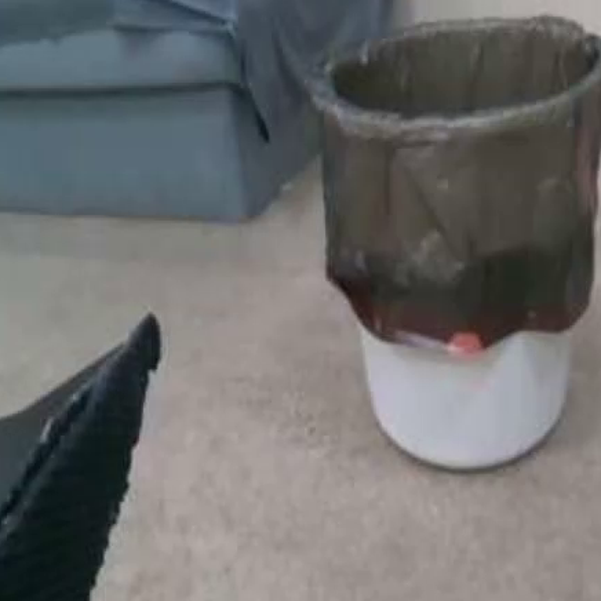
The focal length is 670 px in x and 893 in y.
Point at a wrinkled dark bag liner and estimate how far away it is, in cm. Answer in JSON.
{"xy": [461, 126], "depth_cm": 41.5}
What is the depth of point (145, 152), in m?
1.109
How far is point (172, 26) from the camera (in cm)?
97.4
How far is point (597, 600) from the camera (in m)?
0.463
